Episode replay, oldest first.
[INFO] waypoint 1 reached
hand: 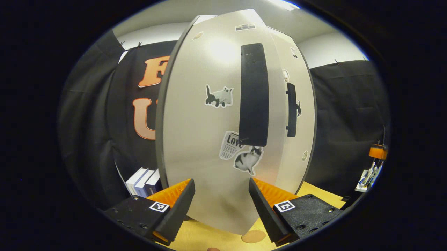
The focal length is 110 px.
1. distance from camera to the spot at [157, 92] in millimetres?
It's 615mm away.
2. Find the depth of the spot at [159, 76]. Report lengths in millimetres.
Somewhere near 615mm.
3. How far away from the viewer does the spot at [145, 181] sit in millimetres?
Roughly 269mm.
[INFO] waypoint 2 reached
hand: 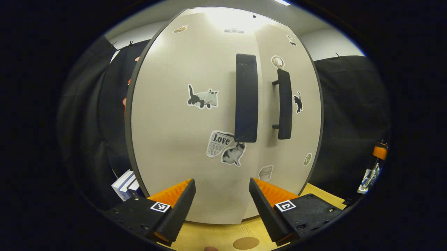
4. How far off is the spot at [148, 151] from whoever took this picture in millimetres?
Looks like 208mm.
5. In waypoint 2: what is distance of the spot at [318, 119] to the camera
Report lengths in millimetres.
Maybe 316mm.
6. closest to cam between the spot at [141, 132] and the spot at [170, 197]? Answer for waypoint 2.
The closer one is the spot at [170, 197].
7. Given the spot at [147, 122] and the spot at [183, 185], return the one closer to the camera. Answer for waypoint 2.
The spot at [183, 185] sits closer.
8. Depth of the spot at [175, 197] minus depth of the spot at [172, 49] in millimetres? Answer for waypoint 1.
Something like -552mm.
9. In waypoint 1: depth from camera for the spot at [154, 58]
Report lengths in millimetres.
It's about 600mm away.
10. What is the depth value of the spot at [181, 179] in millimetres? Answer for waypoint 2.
Approximately 231mm.
